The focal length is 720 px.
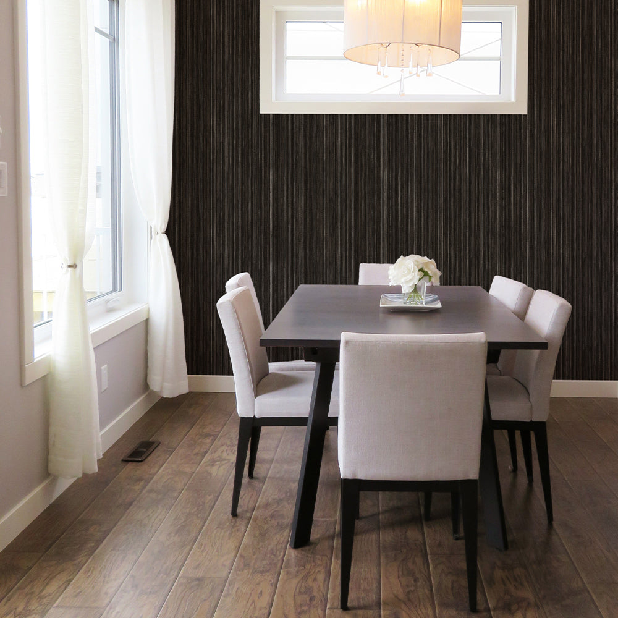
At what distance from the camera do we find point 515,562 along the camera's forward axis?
2400 mm

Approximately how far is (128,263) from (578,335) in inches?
113

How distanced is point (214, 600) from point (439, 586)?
69 cm

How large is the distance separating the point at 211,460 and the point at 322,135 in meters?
2.24

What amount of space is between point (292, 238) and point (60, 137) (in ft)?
6.86

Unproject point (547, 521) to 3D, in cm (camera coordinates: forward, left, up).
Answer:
(273, -90, -80)

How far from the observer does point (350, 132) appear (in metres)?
4.61

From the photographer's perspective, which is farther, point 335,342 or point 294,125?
point 294,125

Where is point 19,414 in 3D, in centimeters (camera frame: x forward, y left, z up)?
(265, 106, -39)

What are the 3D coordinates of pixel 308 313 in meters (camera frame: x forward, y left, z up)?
(2.87, 0.00, -0.02)

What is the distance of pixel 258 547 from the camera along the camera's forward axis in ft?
8.26

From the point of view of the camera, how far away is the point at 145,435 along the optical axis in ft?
12.5

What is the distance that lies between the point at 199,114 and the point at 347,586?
10.9ft

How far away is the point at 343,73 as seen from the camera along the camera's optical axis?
468 cm

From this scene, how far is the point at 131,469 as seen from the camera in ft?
10.8

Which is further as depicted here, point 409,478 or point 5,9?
point 5,9

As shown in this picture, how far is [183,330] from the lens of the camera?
4551 millimetres

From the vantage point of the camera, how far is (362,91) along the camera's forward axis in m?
4.68

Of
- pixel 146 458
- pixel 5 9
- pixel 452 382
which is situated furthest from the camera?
pixel 146 458

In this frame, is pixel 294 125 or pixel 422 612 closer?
pixel 422 612

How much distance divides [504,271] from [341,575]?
2.97 meters

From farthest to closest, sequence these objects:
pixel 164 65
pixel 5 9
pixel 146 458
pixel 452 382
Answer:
1. pixel 164 65
2. pixel 146 458
3. pixel 5 9
4. pixel 452 382

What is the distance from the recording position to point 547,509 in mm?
2727
